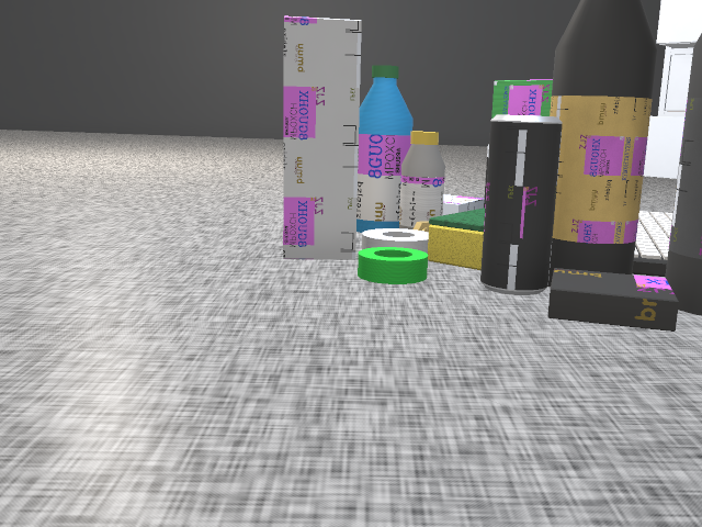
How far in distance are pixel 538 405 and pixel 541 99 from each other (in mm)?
499

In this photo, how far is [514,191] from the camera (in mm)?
495

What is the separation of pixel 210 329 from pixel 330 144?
24.5 centimetres

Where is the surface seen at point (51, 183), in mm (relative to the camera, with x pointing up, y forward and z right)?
(133, 1170, -501)

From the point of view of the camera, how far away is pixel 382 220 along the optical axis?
0.762 meters

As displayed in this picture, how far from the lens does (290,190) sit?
0.609 meters

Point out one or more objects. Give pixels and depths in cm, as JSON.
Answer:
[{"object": "box", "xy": [320, 137], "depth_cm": 60.1}, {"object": "bottle", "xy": [421, 180], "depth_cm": 71.5}]

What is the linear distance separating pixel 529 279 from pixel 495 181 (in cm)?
7.8

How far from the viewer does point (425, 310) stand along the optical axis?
0.469 metres

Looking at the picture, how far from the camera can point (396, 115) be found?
0.742 meters

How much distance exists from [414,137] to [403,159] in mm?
41

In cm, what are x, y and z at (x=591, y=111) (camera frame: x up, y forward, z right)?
(11.3, 49.7, 17.9)

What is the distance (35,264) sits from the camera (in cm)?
58.1

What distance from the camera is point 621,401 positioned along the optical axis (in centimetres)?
32.1

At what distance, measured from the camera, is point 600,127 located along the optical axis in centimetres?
49.7
